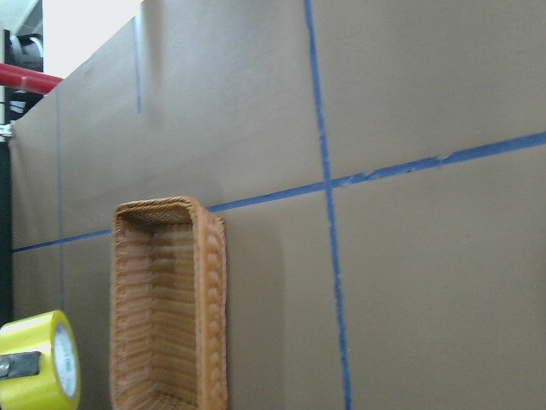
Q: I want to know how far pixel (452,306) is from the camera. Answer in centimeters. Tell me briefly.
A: In this image, the depth of pixel (452,306) is roughly 35.0 centimetres.
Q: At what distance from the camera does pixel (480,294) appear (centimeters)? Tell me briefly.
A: From the lens, pixel (480,294) is about 33.6 centimetres away.
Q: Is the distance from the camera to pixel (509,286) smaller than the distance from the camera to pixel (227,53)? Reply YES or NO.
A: YES
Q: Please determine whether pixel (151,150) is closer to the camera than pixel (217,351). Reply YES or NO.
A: NO
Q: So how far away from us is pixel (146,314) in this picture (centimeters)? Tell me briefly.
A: From the lens, pixel (146,314) is about 58.4 centimetres away.
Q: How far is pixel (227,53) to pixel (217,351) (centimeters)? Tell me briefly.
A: Taking depth into account, pixel (227,53) and pixel (217,351) are 38.8 centimetres apart.
